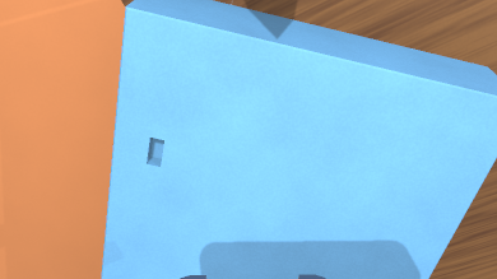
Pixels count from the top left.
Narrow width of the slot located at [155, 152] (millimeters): 5 mm
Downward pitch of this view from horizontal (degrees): 63 degrees
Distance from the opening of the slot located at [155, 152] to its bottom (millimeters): 5 mm
